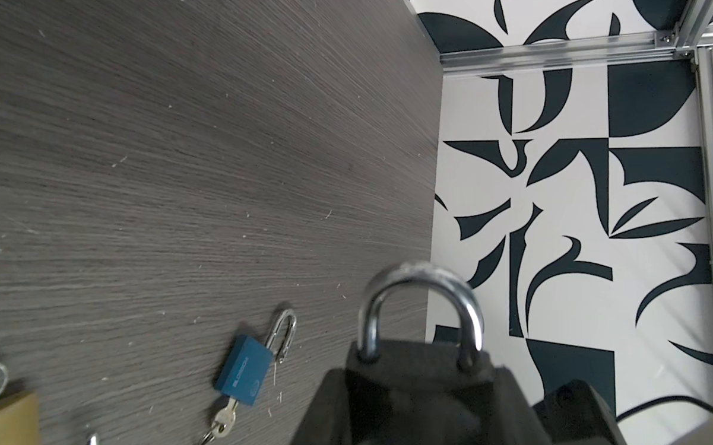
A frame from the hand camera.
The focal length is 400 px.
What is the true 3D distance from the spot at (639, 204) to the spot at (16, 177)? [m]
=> around 0.730 meters
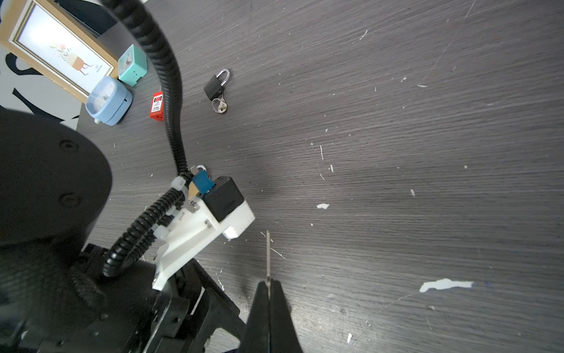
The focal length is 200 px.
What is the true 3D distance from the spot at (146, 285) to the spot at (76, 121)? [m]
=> around 0.779 meters
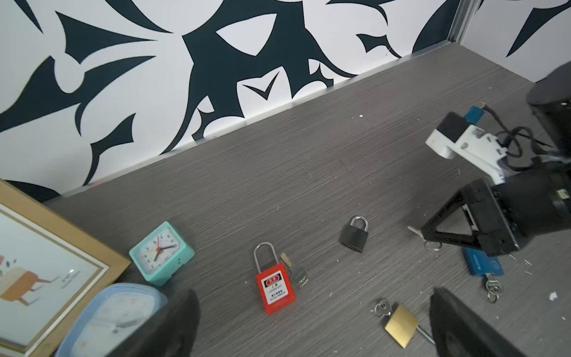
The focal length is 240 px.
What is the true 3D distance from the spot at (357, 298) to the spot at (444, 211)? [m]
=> around 0.150 meters
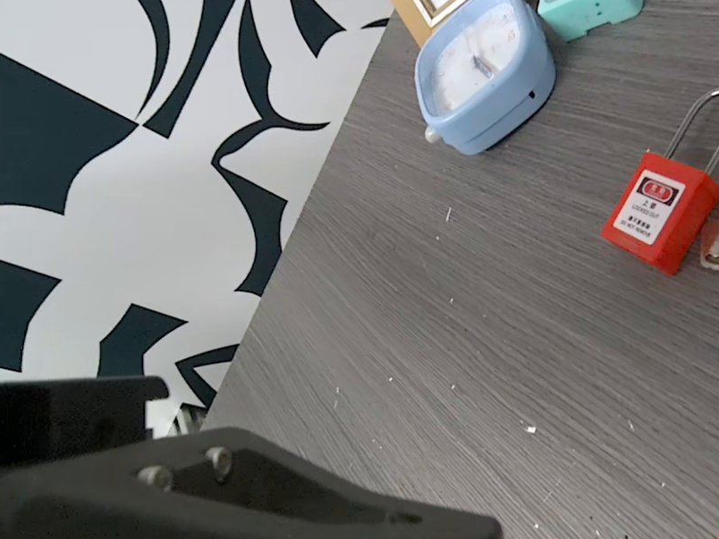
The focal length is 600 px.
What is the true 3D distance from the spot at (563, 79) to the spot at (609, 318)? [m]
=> around 0.166 meters
